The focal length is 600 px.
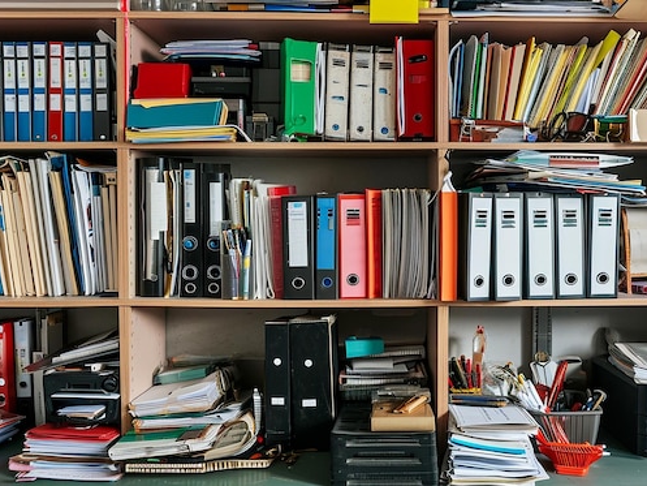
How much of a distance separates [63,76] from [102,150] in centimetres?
25

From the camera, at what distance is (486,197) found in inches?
62.8

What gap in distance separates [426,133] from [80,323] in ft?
4.41

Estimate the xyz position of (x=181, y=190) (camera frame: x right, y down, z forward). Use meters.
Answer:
(-0.41, -0.15, 1.75)

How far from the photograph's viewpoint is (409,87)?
1.73 metres

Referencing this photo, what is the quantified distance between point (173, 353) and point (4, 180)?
0.77 m

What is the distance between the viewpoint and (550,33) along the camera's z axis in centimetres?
176

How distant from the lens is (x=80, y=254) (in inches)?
70.1

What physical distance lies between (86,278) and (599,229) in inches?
58.2

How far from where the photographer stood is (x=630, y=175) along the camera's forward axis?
6.60 feet

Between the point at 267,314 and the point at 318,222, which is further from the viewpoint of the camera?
the point at 267,314

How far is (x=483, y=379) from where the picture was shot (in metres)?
1.86

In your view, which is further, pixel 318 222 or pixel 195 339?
pixel 195 339

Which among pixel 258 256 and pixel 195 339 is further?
pixel 195 339

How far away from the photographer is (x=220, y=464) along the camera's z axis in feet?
5.28

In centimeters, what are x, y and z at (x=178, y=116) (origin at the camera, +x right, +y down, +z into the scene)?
(-40, -35, 169)

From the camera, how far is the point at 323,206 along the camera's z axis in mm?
1698

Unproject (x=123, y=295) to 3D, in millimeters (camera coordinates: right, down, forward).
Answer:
(-567, 147, 1714)

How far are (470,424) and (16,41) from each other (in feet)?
5.83

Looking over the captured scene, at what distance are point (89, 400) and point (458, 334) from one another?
1.18 meters

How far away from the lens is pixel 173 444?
1595mm
